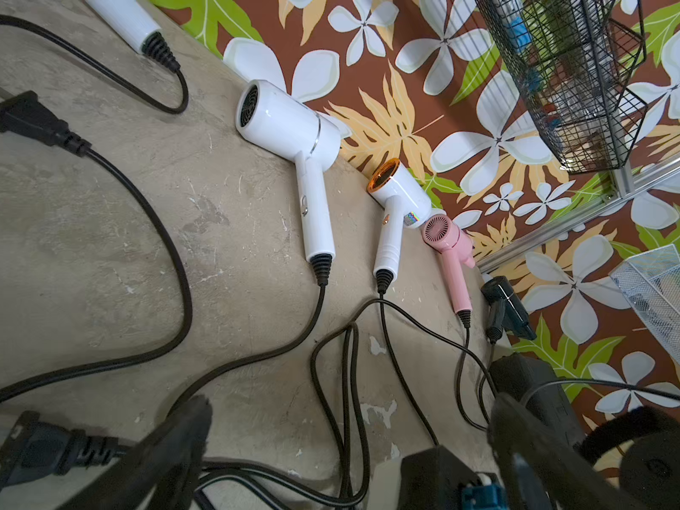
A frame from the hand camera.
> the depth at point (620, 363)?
I'd say 59.7 centimeters.
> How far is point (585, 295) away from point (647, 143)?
About 34.3 centimeters apart.
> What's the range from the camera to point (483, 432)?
Looks like 41.7 centimeters.
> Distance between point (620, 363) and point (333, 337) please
They're about 70.6 centimeters apart.
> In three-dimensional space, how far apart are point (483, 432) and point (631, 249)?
Roughly 59.2 centimeters in a straight line.
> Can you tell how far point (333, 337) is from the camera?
Around 29.1 centimeters.
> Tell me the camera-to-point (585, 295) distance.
The depth is 68.3 centimeters.
